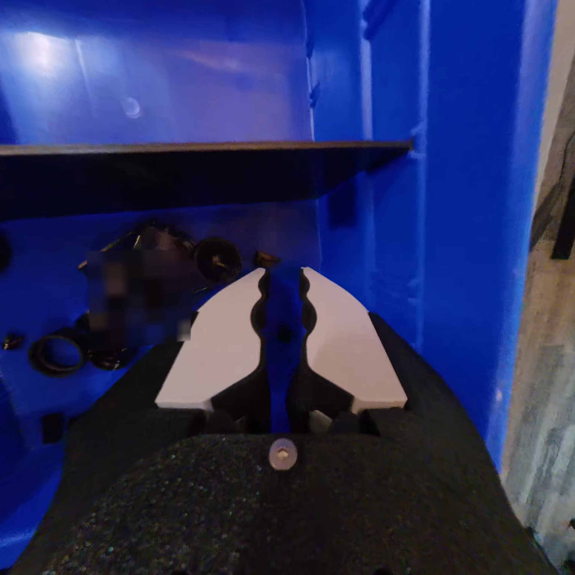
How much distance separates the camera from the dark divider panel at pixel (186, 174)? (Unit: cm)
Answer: 7.8 centimetres
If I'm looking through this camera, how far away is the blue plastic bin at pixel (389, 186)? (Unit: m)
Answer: 0.086 metres
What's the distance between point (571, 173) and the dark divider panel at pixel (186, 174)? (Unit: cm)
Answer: 162.4 centimetres
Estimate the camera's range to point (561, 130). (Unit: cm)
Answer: 97.6 centimetres
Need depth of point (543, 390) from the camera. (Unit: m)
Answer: 1.252 metres
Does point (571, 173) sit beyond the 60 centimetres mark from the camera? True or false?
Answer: true
